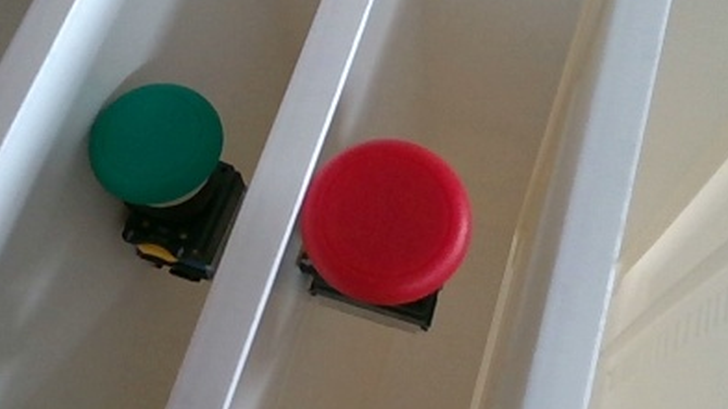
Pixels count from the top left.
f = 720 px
**what is distance of the green-capped button @ (154, 141) to the camera
In cm, please. Roughly is fine.**
around 20 cm

**Looking at the picture, what's the actual width of the red button @ (384, 223)? In cm, please. Roughly is fine.**
around 4 cm

**What's the spatial distance between the red button @ (384, 223) and the green-capped button @ (154, 141)? In cm, please. Roughly is fine.**
around 7 cm

